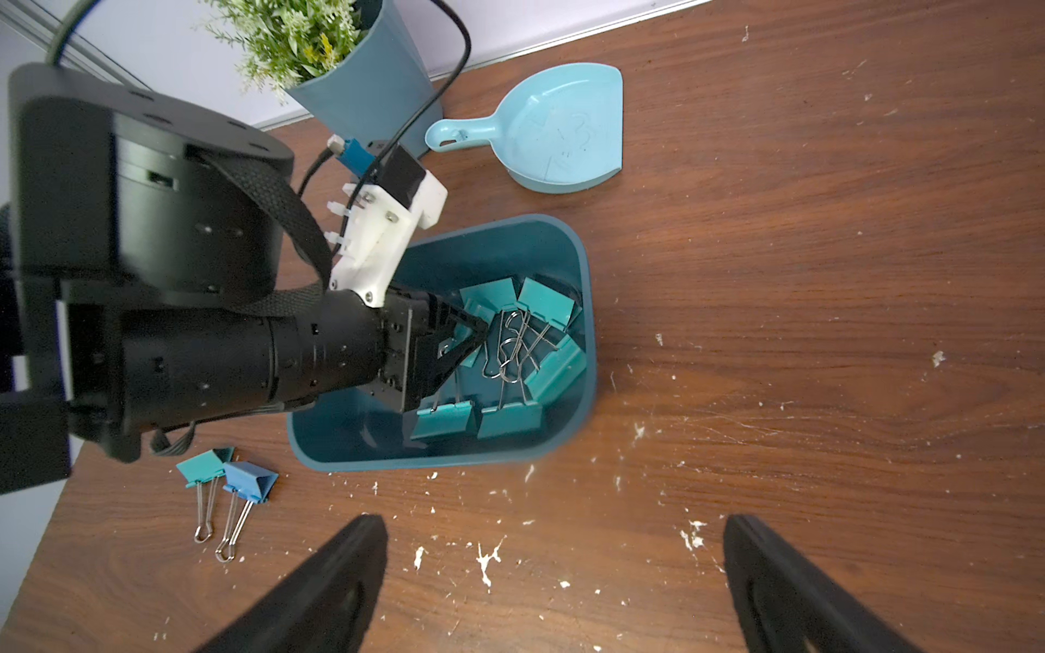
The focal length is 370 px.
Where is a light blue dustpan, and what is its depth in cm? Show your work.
Location: (553, 132)
Opposite edges: (429, 128), (622, 128)
Size in pixels = 622 − 429 = 193 px
Real size ≈ 20.4 cm
Distance from the camera = focal length × real size / size in pixels = 370 × 20.4 / 193 = 39.1 cm
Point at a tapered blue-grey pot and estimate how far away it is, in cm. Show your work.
Location: (364, 98)
Opposite edges: (330, 129), (406, 30)
Size in pixels = √((406 − 330)² + (129 − 30)²) = 125 px
Real size ≈ 11.9 cm
Distance from the camera = focal length × real size / size in pixels = 370 × 11.9 / 125 = 35.2 cm
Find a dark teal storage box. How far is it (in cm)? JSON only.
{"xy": [346, 436], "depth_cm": 32.2}
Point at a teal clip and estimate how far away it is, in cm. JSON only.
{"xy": [204, 468], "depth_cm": 37.9}
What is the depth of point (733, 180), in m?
0.313
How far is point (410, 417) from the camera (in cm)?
33.1
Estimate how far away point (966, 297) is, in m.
0.235
